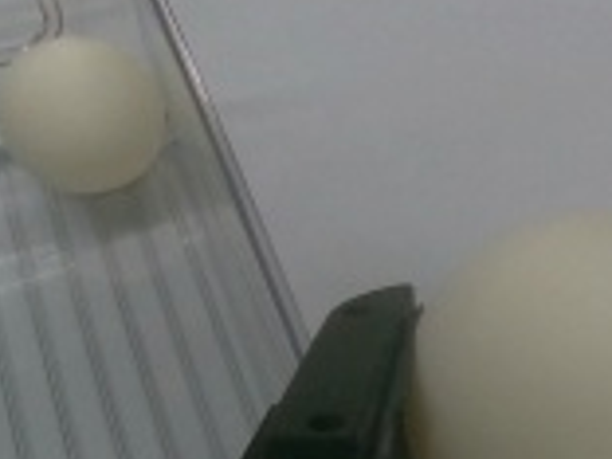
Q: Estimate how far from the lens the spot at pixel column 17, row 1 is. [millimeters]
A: 244 millimeters.
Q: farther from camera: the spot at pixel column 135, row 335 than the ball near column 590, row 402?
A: yep
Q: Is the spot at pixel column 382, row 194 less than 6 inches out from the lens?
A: nope
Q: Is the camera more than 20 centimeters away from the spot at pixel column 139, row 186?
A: yep
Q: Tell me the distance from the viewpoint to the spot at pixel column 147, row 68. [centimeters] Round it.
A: Roughly 24 centimeters.
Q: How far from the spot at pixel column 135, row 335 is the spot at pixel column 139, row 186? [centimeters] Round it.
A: ~5 centimeters
